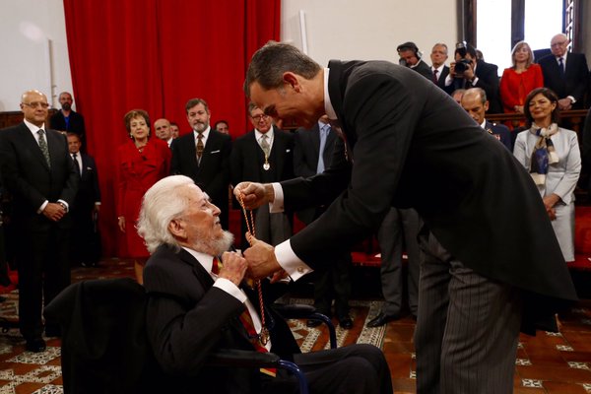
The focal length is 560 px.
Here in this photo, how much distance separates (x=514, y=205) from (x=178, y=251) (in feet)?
3.43

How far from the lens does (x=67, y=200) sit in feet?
12.7

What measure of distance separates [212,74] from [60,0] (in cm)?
248

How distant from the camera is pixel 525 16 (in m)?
6.99

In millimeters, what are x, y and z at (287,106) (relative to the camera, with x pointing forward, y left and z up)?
(1557, 23, 250)

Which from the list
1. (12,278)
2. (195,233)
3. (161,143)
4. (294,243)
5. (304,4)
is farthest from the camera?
(304,4)

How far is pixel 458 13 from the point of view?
21.8ft

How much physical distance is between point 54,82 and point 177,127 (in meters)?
2.16

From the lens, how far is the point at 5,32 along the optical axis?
780 cm

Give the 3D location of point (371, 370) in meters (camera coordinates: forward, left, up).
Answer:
(1.74, -0.24, -0.54)

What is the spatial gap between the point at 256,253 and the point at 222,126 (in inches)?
194

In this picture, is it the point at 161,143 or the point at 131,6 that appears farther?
the point at 131,6

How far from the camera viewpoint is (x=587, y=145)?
3.67 metres

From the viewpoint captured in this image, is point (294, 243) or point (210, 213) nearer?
point (294, 243)

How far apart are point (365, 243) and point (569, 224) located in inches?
60.7

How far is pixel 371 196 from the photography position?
4.54 ft

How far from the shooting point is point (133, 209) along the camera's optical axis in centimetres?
452

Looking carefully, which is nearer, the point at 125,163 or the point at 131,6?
the point at 125,163

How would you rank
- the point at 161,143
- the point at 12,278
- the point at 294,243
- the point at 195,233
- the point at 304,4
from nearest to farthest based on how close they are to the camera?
the point at 294,243 → the point at 195,233 → the point at 12,278 → the point at 161,143 → the point at 304,4

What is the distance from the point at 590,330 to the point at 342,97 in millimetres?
3126

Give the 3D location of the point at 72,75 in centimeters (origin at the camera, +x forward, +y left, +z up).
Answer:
(758, 302, 164)

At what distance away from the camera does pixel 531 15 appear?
6.98 metres

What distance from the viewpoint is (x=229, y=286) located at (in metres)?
1.65
